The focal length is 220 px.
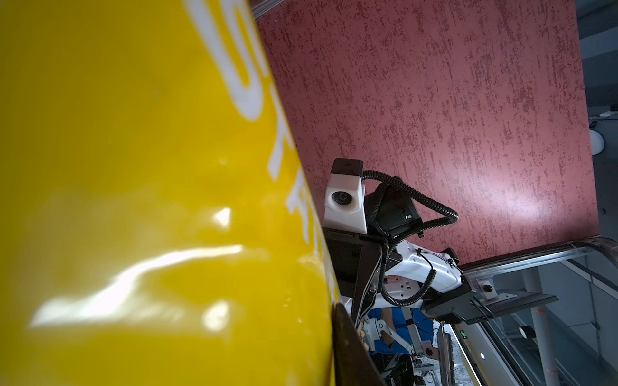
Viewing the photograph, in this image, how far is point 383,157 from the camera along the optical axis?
73.6cm

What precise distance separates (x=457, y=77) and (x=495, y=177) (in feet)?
1.050

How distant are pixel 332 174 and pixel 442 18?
27.30 inches

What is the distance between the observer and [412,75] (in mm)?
659

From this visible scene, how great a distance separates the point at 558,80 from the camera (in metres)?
0.604

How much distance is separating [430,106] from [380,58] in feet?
0.675

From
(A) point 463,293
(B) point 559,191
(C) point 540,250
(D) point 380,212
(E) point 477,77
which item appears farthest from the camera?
(C) point 540,250

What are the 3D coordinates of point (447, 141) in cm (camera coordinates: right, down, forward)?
(44.8, -15.0, 69.0)

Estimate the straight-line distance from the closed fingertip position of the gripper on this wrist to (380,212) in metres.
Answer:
0.227

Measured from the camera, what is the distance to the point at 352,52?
67.0cm

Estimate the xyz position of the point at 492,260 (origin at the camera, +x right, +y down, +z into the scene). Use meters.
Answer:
(0.649, 0.222, 0.757)

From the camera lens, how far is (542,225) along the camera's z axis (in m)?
0.709

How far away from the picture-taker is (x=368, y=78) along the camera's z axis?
681mm

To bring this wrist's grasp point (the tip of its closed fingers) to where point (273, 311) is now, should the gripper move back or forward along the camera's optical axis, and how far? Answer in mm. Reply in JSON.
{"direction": "back", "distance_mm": 31}

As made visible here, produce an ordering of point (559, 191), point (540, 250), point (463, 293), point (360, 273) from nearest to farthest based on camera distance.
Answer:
point (360, 273), point (463, 293), point (559, 191), point (540, 250)

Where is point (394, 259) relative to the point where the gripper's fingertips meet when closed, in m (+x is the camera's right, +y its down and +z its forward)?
(0.143, 0.052, 0.259)

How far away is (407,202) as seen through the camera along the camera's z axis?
0.941ft

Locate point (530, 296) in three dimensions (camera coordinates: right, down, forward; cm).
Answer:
(64.9, 28.4, 62.8)

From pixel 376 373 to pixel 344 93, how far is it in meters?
0.737

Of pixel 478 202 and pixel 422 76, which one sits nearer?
pixel 422 76

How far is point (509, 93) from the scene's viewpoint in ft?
2.069

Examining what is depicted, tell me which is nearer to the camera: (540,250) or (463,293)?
(463,293)

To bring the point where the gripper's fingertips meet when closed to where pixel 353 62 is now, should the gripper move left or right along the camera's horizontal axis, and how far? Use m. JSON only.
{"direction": "right", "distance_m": 0.146}

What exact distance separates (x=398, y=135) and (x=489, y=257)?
523 mm

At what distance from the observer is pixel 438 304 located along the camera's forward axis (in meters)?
0.449

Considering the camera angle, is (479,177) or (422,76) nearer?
(422,76)

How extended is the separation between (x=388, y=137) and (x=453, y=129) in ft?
0.641
